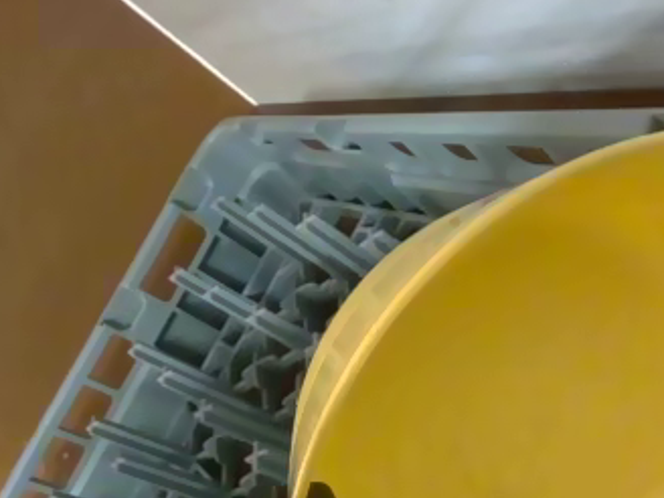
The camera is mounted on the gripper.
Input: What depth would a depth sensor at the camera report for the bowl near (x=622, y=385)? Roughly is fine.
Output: 6 inches
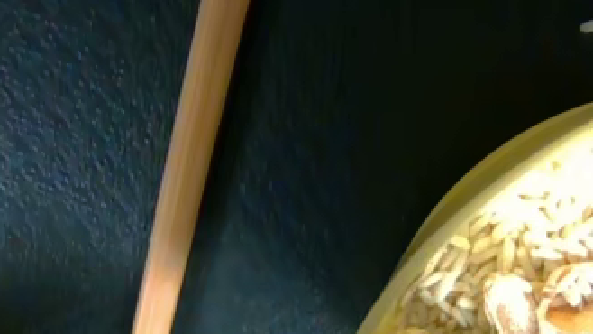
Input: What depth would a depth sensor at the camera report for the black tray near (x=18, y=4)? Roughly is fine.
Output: 4 inches
